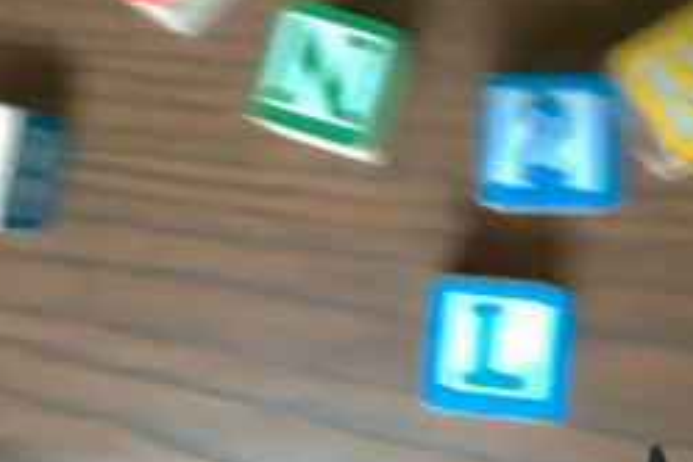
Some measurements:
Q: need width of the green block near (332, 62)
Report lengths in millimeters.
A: Around 31 millimeters.
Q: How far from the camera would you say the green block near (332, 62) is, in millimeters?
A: Around 206 millimeters.
